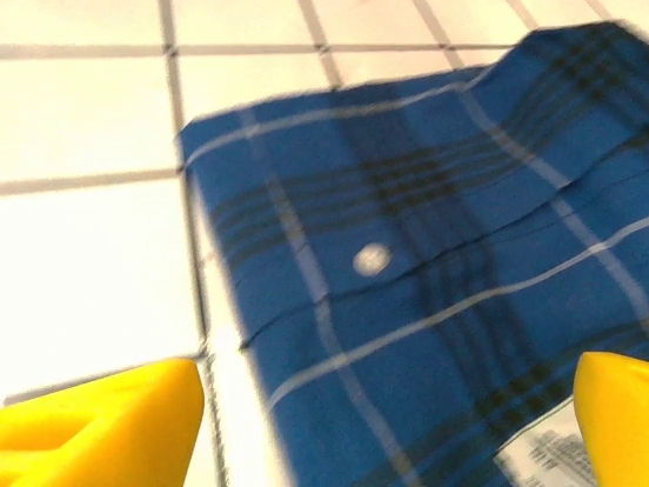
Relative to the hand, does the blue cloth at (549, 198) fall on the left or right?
Right.

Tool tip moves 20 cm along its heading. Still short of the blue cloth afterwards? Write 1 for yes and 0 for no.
0

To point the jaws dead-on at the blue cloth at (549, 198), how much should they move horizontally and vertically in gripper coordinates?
8.1 cm to the right, 2.2 cm down.

